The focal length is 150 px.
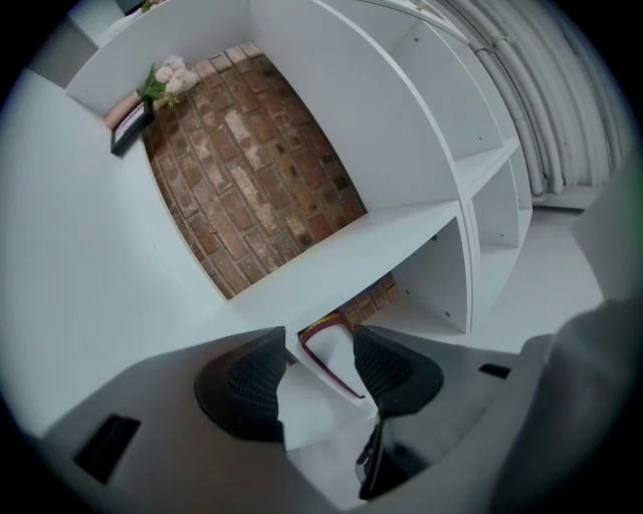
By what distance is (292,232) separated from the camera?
0.410 m

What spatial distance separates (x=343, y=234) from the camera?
0.297 metres

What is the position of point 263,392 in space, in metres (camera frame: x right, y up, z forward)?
(-0.030, -0.074, 0.062)

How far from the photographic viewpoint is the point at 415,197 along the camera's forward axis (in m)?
0.210

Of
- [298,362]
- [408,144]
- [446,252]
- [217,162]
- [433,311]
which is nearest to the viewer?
[408,144]

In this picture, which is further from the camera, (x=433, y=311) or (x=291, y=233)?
(x=291, y=233)

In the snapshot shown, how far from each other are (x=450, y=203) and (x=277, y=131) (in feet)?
1.449

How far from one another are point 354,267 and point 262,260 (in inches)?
12.55

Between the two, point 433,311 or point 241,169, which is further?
point 241,169

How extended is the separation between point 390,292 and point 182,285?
2.077 ft

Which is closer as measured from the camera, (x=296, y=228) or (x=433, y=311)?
(x=433, y=311)

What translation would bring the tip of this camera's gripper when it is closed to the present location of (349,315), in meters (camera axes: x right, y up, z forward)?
(0.092, -0.159, 0.391)

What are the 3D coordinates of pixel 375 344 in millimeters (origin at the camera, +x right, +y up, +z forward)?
(28, -47, 70)

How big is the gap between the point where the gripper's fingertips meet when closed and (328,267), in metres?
0.088

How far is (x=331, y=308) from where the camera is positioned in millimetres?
129

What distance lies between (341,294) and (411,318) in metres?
0.313

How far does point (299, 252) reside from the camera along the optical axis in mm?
424

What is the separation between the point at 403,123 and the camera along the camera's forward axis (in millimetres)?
147

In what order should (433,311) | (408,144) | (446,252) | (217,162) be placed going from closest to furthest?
(408,144), (446,252), (433,311), (217,162)

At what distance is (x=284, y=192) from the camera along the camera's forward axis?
385 millimetres

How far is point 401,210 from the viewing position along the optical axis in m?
0.229

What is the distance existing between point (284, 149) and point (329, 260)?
0.350 m

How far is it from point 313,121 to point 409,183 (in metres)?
0.352

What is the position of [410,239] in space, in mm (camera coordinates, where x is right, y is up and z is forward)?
(89, 15, 138)

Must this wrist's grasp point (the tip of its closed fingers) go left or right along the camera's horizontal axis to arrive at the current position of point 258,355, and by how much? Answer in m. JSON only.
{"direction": "left", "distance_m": 0.037}

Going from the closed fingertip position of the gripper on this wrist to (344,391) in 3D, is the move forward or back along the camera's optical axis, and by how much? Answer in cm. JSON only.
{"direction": "forward", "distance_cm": 4.0}

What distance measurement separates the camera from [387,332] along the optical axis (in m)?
0.072
